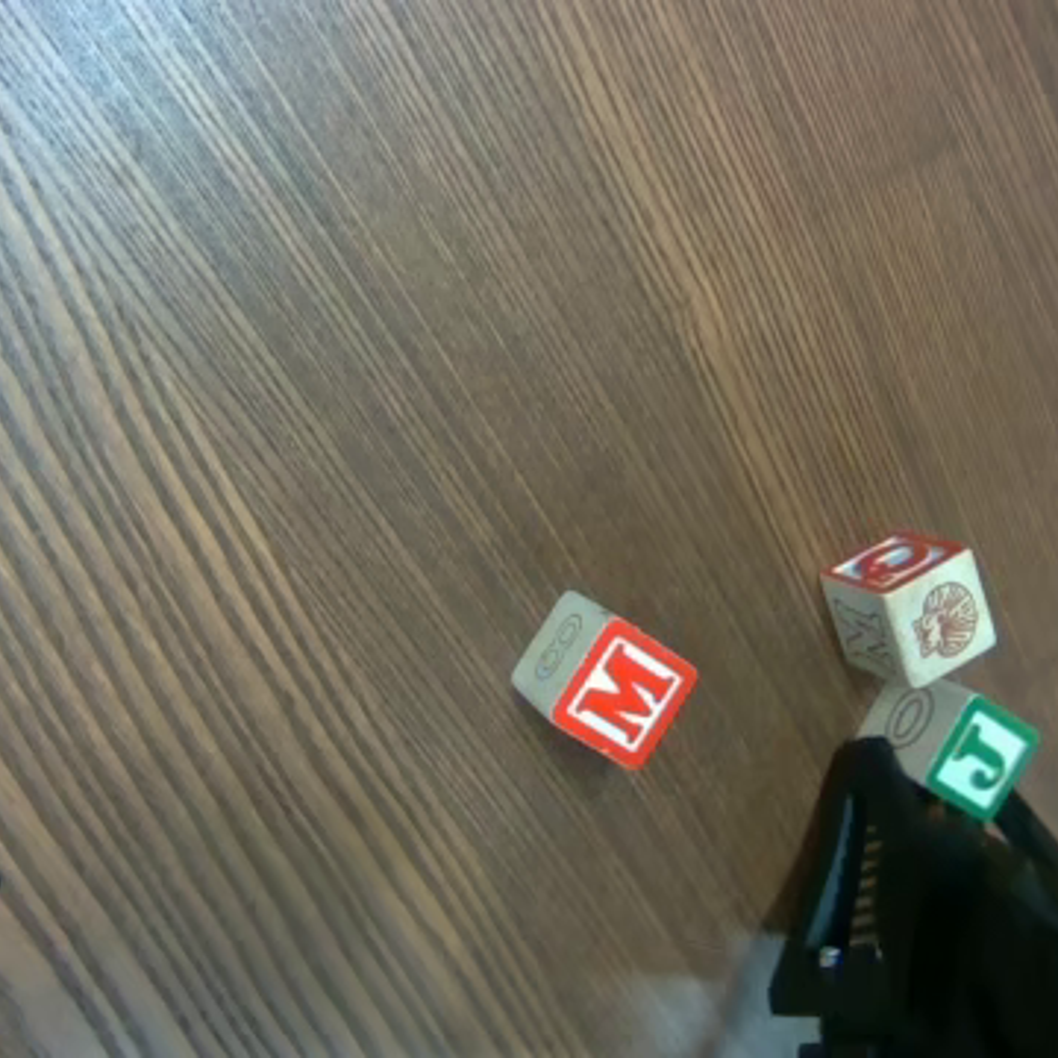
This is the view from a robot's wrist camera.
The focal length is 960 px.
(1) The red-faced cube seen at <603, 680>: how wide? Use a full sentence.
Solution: The red-faced cube seen at <603, 680> is approximately 4 cm in width.
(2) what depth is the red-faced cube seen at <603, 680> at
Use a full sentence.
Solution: From the lens, the red-faced cube seen at <603, 680> is about 23 cm away.
